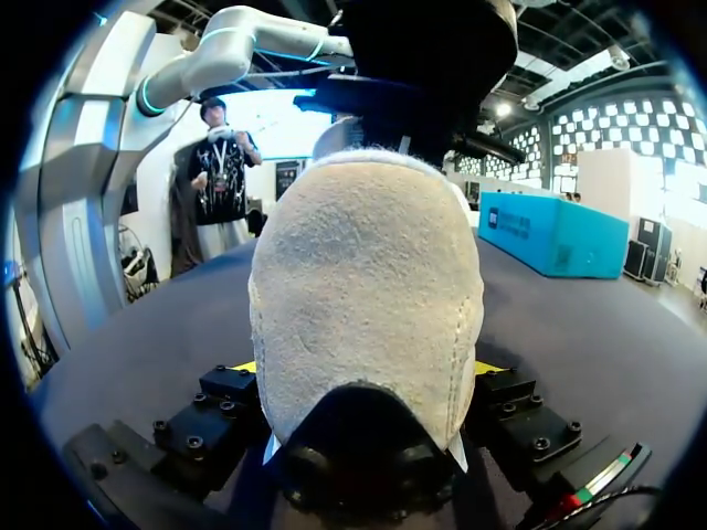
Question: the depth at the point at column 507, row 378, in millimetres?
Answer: 73

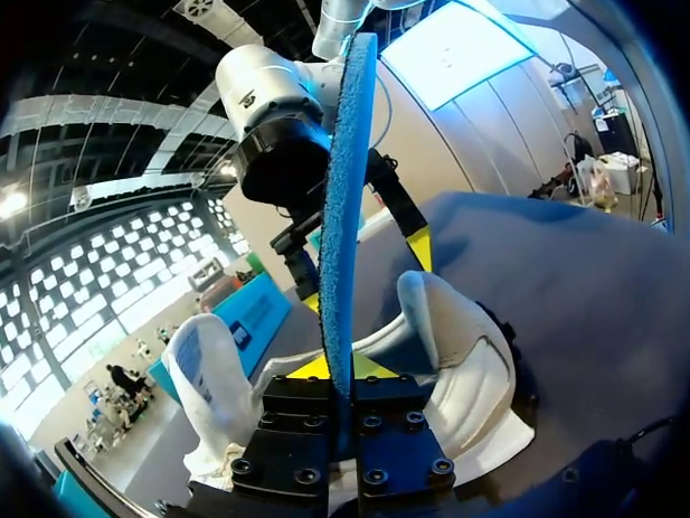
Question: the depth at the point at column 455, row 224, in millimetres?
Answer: 469

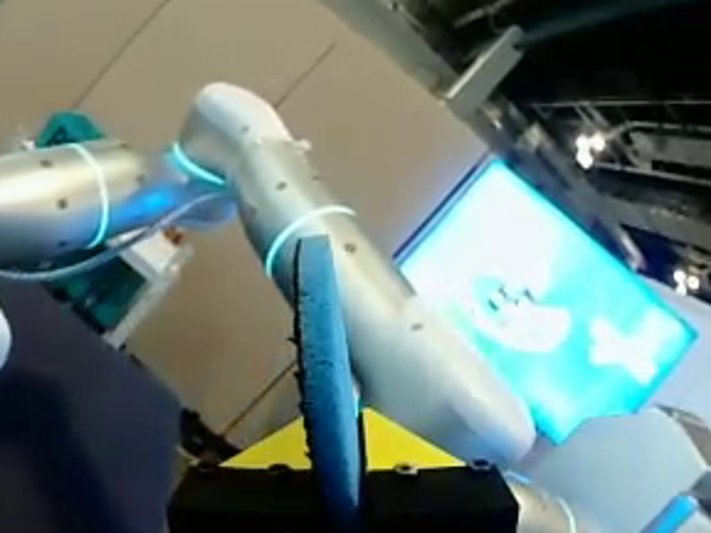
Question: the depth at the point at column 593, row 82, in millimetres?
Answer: 5932

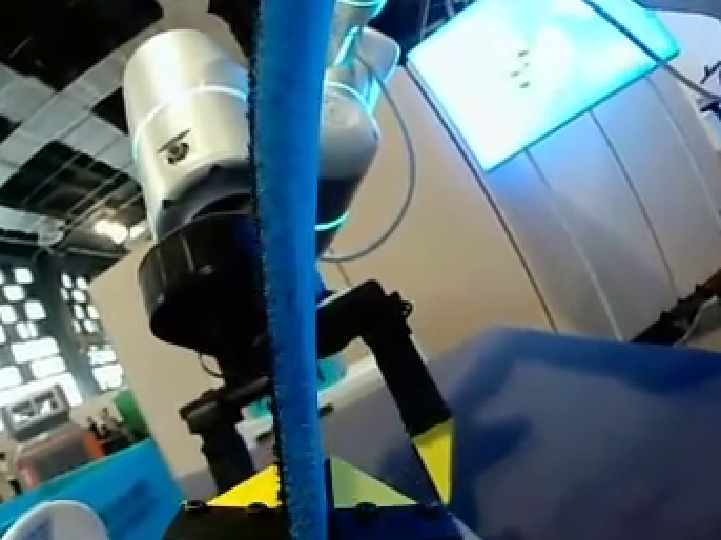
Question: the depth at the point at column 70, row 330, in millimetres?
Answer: 6723

